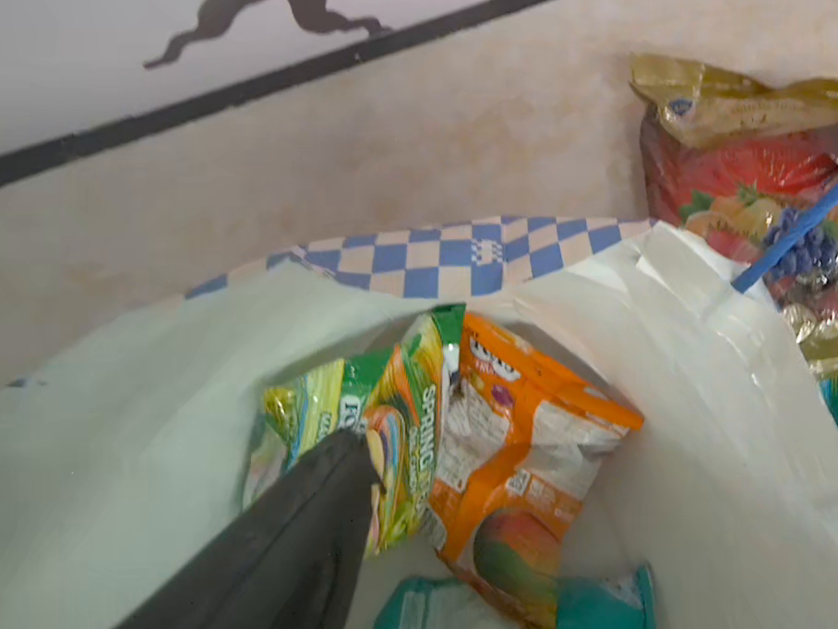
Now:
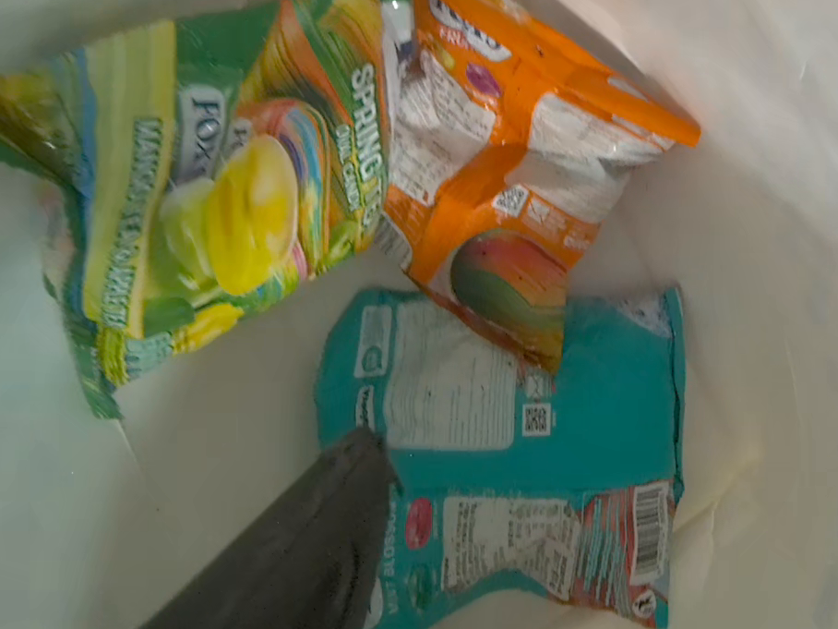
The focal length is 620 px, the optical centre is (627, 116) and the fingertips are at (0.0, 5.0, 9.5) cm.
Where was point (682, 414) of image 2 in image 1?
out of view
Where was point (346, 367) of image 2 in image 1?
out of view
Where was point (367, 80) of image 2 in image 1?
[431, 396]
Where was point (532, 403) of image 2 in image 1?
out of view
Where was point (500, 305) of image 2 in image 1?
[508, 571]
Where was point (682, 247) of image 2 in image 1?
[646, 525]
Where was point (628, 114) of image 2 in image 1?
[595, 410]
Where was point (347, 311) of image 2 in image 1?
[392, 598]
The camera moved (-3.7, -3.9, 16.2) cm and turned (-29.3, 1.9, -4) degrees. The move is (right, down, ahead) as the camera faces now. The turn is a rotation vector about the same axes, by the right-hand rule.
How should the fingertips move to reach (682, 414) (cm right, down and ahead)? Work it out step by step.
Same point in image 1: out of view, so can't triangulate
Estimated depth ≈ 28.7 cm
Right of the camera ≈ 2.5 cm
Down from the camera ≈ 12.9 cm
From the fingertips = (right, down, depth) - fingertips = (2.5, 12.9, 28.7) - (0.0, 5.0, 9.5) = (2.5, 7.9, 19.2) cm
Would the fingertips close on that exact spot? no
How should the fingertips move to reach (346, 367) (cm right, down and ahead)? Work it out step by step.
Same point in image 1: out of view, so can't triangulate
Estimated depth ≈ 27.2 cm
Right of the camera ≈ -12.4 cm
Down from the camera ≈ 10.3 cm
From the fingertips = (right, down, depth) - fingertips = (-12.4, 10.3, 27.2) - (0.0, 5.0, 9.5) = (-12.4, 5.3, 17.7) cm
Would the fingertips close on that exact spot? no
